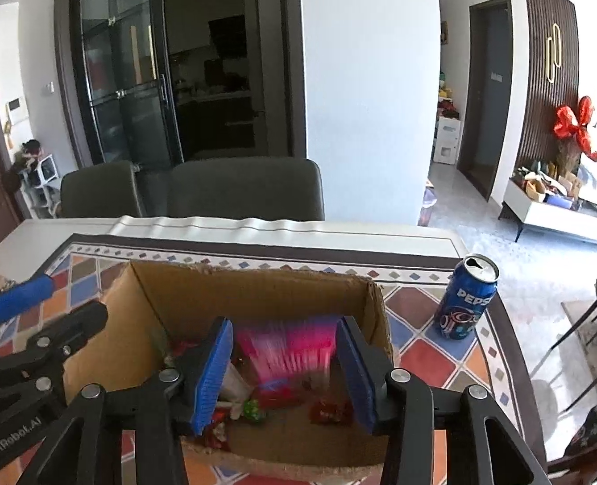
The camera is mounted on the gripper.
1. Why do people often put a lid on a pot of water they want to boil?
A lid keeps the heat in, so the water boils sooner.
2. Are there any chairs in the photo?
Yes, dark ones
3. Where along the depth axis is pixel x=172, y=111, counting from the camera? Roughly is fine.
Pixel x=172, y=111 sits 126 centimetres from the camera.
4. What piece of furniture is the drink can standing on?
Table
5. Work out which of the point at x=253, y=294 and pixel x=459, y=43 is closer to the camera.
Comparing the point at x=253, y=294 and pixel x=459, y=43, the smaller distance from the camera belongs to the point at x=253, y=294.
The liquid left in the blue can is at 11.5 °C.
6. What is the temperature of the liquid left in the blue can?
11.5 °C
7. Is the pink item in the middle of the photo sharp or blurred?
Blurred, as if moving
